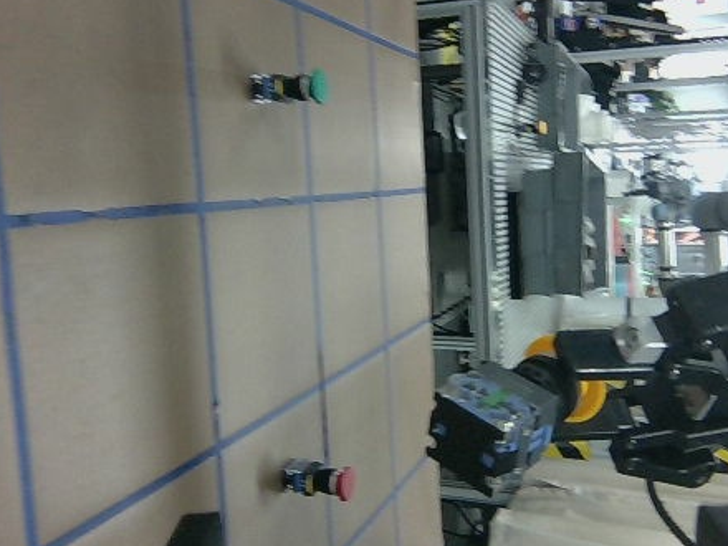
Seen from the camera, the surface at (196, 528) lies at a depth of 14.0 cm.
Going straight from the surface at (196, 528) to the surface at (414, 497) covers 127.4 cm.
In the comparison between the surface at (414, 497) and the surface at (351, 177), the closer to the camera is the surface at (351, 177).
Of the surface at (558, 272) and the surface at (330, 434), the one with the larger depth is the surface at (558, 272).
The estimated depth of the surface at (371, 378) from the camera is 117.2 cm.
